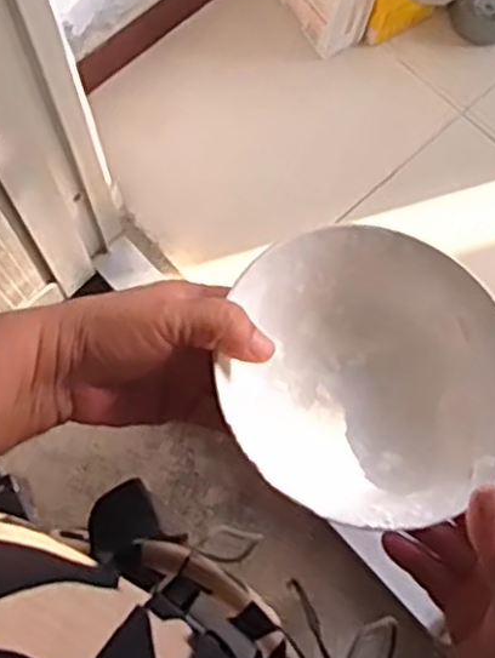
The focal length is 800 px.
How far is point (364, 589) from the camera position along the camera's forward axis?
124.8cm

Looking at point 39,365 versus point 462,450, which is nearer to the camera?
point 39,365

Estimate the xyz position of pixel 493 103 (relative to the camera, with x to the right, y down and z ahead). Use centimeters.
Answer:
(47.6, -43.9, 155.0)

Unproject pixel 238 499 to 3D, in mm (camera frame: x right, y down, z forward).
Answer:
(-16, 281, 1327)

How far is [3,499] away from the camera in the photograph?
364 mm

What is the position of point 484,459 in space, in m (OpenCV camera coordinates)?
(0.114, 0.063, 0.394)

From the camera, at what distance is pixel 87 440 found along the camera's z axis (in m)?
1.36

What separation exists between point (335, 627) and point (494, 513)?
1004mm

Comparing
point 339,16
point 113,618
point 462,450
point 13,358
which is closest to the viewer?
point 113,618

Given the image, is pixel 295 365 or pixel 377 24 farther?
pixel 377 24

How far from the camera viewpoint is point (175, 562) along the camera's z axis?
42.1cm

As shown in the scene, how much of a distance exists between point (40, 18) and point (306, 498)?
68.8 centimetres

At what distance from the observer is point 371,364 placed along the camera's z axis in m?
0.45

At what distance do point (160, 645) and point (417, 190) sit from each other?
1.30 metres

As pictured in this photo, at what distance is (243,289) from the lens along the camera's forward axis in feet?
1.30

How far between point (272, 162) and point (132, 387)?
4.020ft

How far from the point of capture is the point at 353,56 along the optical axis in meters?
1.62

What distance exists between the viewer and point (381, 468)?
1.390ft

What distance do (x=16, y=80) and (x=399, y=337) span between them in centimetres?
60.9

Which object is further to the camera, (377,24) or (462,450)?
(377,24)

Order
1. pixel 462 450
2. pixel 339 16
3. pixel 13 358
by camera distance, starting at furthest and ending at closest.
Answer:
1. pixel 339 16
2. pixel 462 450
3. pixel 13 358

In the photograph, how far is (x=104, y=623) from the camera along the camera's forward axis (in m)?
0.28

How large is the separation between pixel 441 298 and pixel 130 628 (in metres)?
0.24
